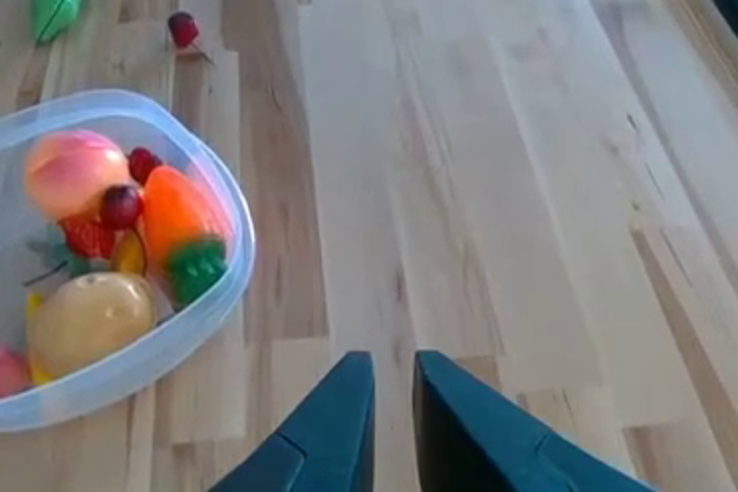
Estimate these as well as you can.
1. Which way does the peach-pink ball at [78, 165] have to go in the picture to reach the tan ball at [96, 316]? Up or down? Answer in JSON.
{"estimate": "down"}
2. Is the peach-pink ball at [78, 165] too wide to go between the gripper's fingers at their full opening of 30 millimeters? Answer in JSON.
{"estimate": true}
3. Is the 55 millimeters finger gap wide enough to fit the tan ball at [96, 316]? Answer in JSON.
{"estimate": true}
4. Which horizontal direction must the peach-pink ball at [78, 165] itself travel to be centred in the picture? Answer in JSON.
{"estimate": "right"}
